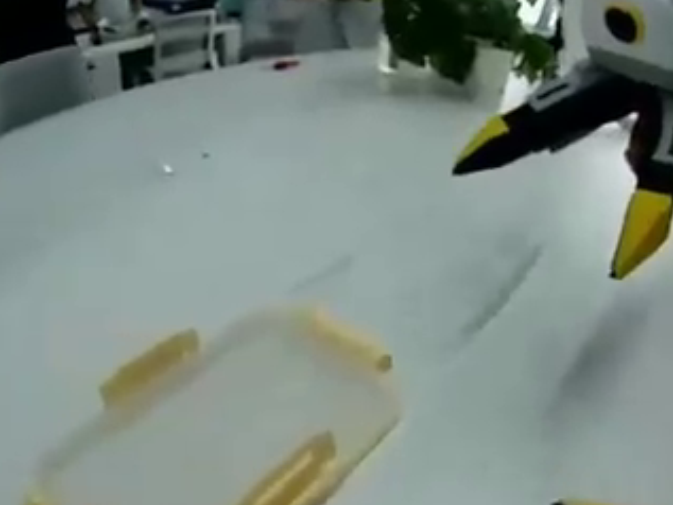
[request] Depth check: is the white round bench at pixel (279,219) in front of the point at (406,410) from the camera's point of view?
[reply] No.
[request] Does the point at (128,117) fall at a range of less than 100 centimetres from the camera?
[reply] Yes.
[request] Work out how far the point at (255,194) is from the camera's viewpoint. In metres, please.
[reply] 0.439 metres.
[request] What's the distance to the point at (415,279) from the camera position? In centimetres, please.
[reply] 32.1 centimetres.
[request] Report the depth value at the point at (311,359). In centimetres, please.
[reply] 25.2 centimetres.
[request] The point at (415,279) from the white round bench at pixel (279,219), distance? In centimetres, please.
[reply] 13.7 centimetres.
